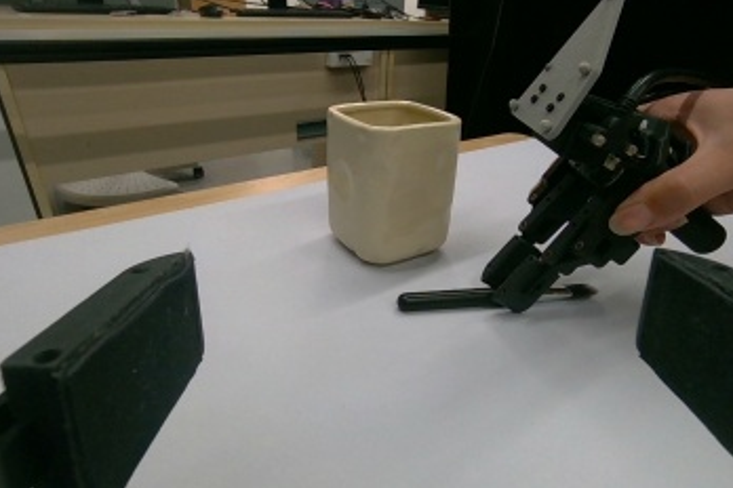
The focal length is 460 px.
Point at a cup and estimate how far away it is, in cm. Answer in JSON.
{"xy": [394, 139], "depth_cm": 30.1}
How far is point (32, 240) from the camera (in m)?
0.377
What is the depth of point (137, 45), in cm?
97.6
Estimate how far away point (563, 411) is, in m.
0.231
